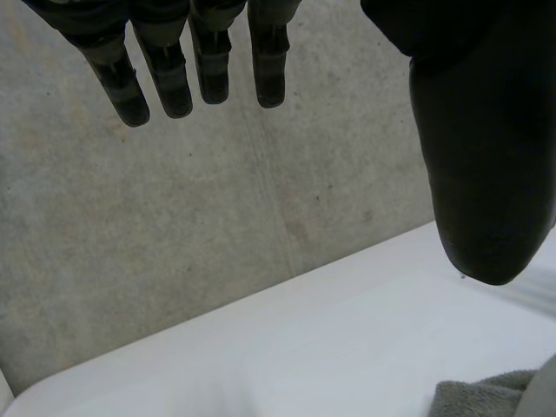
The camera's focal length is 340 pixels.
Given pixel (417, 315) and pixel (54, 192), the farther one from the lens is pixel (54, 192).
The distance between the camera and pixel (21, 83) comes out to 22.7 inches.
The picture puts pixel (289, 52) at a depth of 28.0 inches.
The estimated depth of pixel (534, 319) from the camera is 16.4 inches.
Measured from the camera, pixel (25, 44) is 22.6 inches away.
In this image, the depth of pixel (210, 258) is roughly 27.7 inches.
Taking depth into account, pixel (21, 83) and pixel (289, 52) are 19.5 inches apart.
